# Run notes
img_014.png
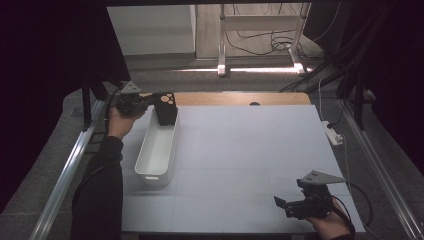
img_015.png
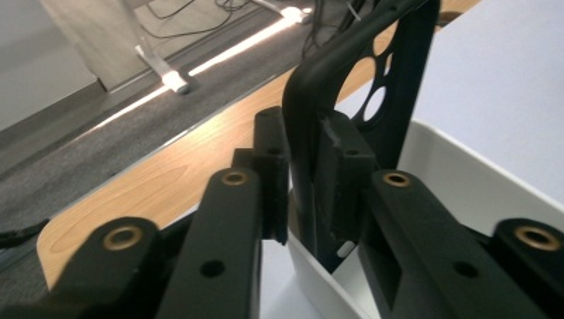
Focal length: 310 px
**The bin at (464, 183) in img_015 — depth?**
15.9 cm

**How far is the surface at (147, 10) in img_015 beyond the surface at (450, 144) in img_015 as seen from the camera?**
179.5 cm

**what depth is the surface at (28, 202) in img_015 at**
112.3 cm

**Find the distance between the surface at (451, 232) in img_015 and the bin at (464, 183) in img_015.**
11.4 cm

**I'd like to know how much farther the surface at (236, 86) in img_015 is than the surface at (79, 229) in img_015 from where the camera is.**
114.5 cm

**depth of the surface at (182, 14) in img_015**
188.2 cm

